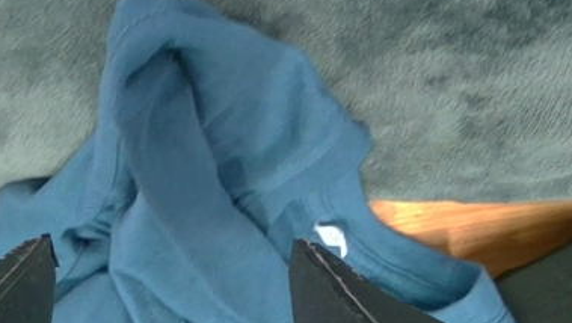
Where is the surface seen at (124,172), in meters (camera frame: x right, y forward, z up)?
(-0.055, 0.217, -0.004)

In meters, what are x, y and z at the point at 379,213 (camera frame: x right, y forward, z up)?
(0.046, 0.346, -0.027)

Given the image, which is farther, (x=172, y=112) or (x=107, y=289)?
(x=107, y=289)

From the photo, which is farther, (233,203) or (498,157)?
(498,157)

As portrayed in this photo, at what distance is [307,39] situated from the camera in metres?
0.22

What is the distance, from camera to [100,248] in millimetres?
317

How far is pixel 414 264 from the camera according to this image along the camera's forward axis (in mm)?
339

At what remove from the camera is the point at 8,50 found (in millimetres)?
193

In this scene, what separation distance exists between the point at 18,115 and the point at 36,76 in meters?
0.02

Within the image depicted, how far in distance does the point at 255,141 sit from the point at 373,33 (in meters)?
0.05

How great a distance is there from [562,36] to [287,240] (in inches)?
5.38

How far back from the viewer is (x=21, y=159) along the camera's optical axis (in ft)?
0.75

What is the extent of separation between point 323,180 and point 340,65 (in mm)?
44

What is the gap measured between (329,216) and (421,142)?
0.06 meters

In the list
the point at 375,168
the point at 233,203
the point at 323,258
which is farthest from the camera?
the point at 375,168

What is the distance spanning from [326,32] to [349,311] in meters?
0.14

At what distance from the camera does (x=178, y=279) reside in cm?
28.3

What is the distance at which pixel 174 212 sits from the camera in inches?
7.45

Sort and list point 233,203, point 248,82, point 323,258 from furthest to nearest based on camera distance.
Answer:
point 233,203 > point 248,82 > point 323,258

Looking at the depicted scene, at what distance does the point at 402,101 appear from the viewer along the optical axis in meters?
0.25

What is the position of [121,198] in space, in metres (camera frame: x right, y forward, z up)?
(-0.063, 0.241, -0.014)

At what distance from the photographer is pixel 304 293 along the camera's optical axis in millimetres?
132
